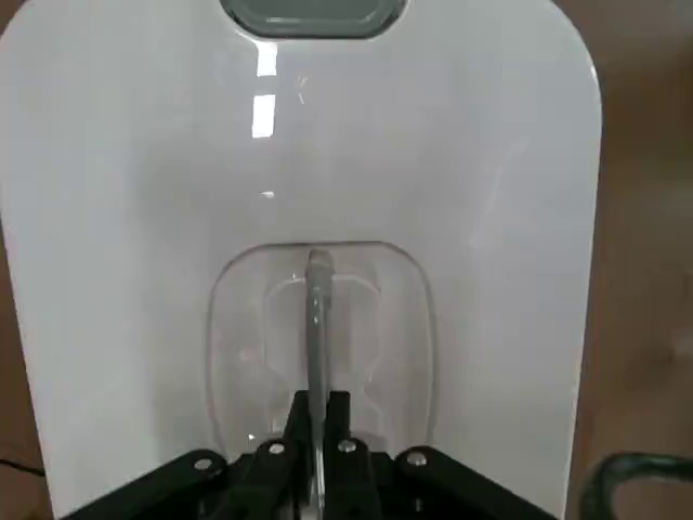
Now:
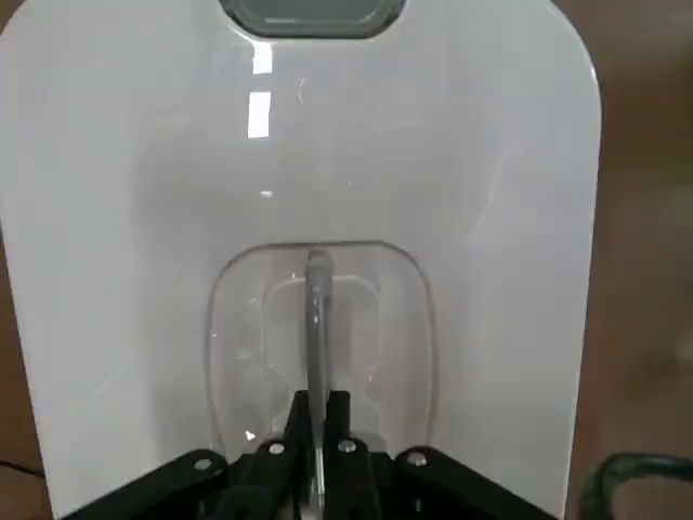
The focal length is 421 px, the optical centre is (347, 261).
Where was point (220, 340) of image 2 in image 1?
[221, 341]
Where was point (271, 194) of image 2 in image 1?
[272, 194]
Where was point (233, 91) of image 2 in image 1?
[234, 92]
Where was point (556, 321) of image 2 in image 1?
[560, 321]
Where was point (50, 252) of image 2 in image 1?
[48, 252]
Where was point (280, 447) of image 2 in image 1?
on the gripper
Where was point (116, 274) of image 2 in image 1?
[115, 274]
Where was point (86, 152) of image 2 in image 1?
[84, 150]
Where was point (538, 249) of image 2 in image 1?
[543, 249]
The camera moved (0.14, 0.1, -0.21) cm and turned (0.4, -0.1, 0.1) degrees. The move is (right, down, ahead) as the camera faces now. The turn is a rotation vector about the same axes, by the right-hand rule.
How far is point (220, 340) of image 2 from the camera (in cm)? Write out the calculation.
In image 1: (221, 341)
Lens distortion: small
Without the rotation = (221, 341) rotated by (-0.4, 0.1, -0.1) degrees = (222, 344)
Disparity in y = 344 - 340 = 4 px, too small to triangulate
Estimated depth: about 16.1 cm
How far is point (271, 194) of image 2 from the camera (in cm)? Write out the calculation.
In image 1: (272, 194)
Lens distortion: small
Without the rotation = (272, 194) rotated by (-0.4, 0.1, -0.1) degrees = (273, 197)
Disparity in y = 197 - 194 = 3 px, too small to triangulate
Estimated depth: about 15.2 cm
